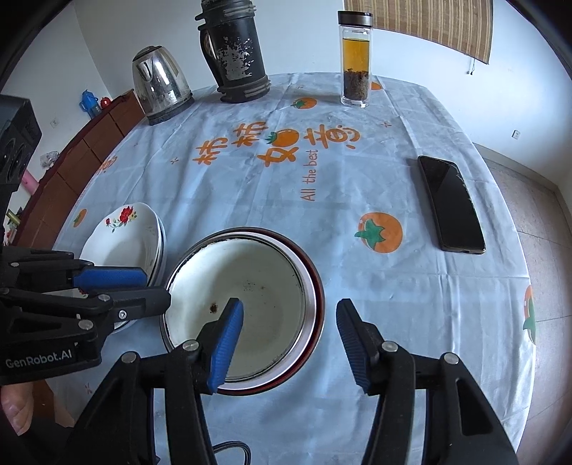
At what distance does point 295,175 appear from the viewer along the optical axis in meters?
0.28

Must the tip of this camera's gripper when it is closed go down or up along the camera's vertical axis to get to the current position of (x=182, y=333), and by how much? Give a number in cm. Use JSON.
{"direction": "down", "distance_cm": 2.9}

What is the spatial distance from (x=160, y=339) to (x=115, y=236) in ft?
0.55

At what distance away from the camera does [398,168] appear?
27.3 centimetres

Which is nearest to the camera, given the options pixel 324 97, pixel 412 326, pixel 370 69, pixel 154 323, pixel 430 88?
pixel 412 326

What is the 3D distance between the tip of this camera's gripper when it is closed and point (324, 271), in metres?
0.09

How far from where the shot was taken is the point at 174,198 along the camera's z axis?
29.6 cm

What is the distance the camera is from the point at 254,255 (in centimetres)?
15.4

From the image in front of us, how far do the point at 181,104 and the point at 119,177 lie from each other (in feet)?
0.93

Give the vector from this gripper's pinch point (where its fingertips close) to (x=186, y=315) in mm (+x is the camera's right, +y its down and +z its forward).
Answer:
(-80, 17, 22)

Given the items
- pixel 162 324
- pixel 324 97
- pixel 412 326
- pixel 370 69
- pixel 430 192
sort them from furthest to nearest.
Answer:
1. pixel 324 97
2. pixel 370 69
3. pixel 430 192
4. pixel 412 326
5. pixel 162 324

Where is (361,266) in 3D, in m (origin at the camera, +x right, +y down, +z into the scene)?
(0.073, 0.020, 0.211)

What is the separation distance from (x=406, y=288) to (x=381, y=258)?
0.134ft

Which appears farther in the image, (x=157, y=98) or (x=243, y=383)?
(x=157, y=98)

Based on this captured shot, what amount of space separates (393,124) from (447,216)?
0.731 ft

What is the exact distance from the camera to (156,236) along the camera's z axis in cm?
21.2

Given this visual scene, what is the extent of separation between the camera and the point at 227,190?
286mm

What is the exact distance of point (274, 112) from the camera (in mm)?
388

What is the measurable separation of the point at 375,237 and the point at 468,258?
0.406 ft

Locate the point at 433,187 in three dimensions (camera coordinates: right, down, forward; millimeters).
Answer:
(196, -78, 241)

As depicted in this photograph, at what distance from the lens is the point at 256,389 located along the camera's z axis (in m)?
0.10

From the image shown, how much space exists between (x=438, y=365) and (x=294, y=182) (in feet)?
0.84

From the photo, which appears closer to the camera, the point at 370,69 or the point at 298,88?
the point at 370,69

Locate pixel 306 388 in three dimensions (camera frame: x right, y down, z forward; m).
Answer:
(0.016, 0.123, 0.161)

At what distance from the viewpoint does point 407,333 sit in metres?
0.17

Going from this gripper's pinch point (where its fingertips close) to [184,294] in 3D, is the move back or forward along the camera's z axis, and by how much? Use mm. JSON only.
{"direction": "forward", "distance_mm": 24}

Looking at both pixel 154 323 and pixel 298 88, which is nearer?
pixel 154 323
